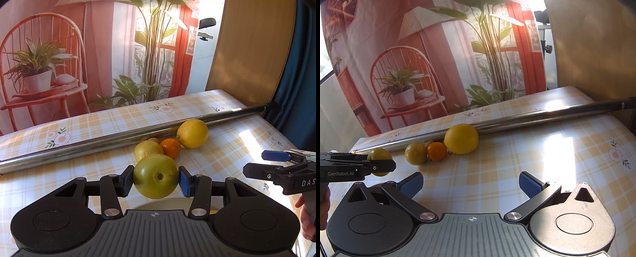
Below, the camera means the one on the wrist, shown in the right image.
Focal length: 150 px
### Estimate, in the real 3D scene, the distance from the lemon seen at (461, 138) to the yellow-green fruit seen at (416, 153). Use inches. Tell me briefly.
Straight line: 3.7 in.

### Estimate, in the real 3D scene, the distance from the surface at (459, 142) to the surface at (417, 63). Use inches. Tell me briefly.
Straight line: 22.0 in.

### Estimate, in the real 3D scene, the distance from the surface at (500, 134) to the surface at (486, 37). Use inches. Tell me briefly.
Straight line: 17.9 in.

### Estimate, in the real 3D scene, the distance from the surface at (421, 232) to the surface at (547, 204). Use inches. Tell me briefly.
Straight line: 2.5 in.

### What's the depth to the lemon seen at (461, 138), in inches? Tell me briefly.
9.8 in or so.

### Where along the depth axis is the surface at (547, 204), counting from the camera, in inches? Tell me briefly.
About 2.6 in from the camera.

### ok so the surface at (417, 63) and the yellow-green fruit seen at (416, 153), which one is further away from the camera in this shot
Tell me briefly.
It would be the surface at (417, 63).

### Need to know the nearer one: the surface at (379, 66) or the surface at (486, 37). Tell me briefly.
The surface at (486, 37), I think.

